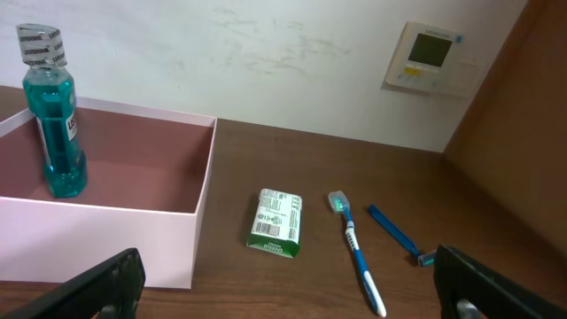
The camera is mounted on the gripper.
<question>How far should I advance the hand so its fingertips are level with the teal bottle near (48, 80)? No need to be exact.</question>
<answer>0.20 meters</answer>
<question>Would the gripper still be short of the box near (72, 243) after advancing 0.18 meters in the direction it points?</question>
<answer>no</answer>
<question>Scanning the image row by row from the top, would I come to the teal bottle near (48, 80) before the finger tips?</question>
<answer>yes</answer>
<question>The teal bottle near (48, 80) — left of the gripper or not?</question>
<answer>yes</answer>
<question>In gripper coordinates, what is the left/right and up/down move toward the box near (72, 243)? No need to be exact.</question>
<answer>left: 0.16 meters, then down: 0.08 meters</answer>
